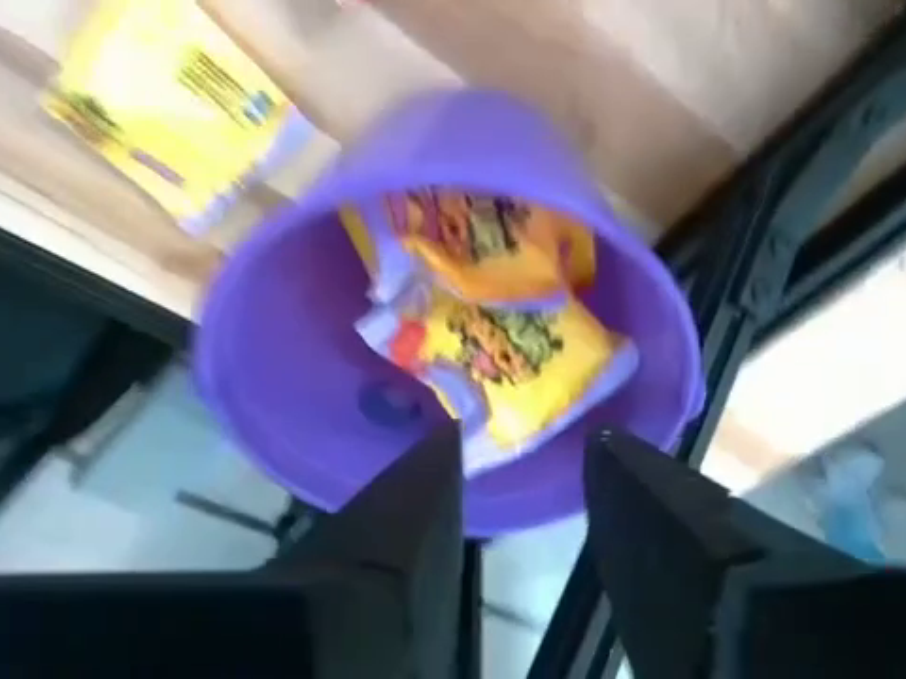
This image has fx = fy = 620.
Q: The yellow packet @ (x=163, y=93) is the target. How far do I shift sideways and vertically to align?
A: left 13.0 cm / up 6.2 cm
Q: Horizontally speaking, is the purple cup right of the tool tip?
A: no
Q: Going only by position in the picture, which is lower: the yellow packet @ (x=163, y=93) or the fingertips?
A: the fingertips
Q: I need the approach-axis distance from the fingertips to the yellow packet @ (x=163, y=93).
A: 15.5 cm
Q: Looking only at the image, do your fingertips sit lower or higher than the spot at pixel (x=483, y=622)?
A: higher
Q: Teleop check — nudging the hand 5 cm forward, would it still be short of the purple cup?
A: yes
